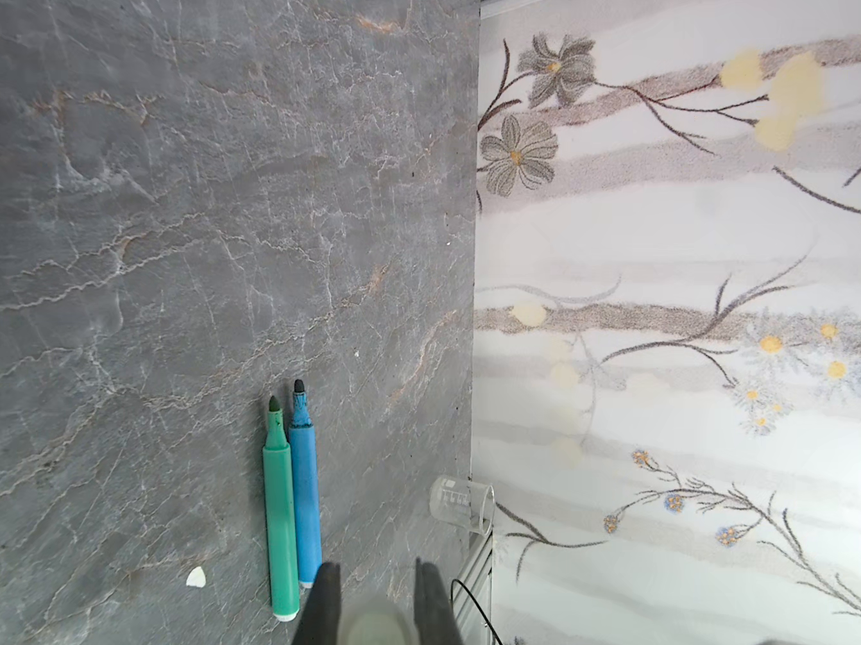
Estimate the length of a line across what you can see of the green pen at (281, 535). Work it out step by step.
Physical span ≈ 12.0 cm
Endpoints: (273, 396), (286, 621)
Apparent span = √((286 − 273)² + (621 − 396)²) = 225 px
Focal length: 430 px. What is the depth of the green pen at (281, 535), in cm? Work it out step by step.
Distance from the camera = focal length × physical span ÷ apparent span = 430 × 12.0 ÷ 225 = 22.9 cm
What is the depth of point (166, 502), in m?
0.188
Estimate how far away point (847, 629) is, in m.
0.486
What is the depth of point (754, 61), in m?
0.465
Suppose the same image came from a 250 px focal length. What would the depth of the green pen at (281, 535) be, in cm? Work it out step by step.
Distance from the camera = focal length × physical span ÷ apparent span = 250 × 12.0 ÷ 225 = 13.3 cm
